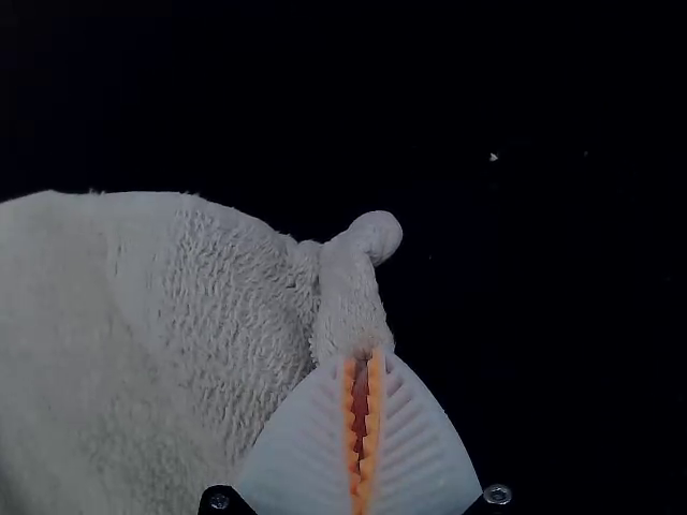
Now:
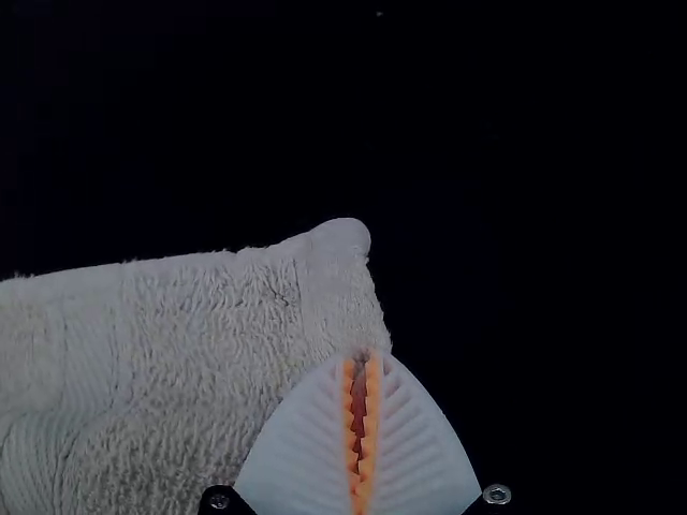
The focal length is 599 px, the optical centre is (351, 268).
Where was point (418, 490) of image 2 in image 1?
moved
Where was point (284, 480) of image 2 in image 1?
moved
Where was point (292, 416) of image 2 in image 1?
moved
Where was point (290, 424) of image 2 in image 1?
moved
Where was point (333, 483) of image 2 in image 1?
moved
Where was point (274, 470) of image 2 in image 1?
moved
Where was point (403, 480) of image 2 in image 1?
moved
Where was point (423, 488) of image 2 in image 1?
moved
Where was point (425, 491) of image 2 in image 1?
moved
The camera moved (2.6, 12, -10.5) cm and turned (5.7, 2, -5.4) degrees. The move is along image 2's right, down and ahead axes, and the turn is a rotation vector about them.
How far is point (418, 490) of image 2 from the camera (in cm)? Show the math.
Match in image 1: it moved, so can't triangulate
Depth: about 9.4 cm
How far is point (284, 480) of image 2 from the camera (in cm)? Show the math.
Match in image 1: it moved, so can't triangulate
Depth: about 9.6 cm
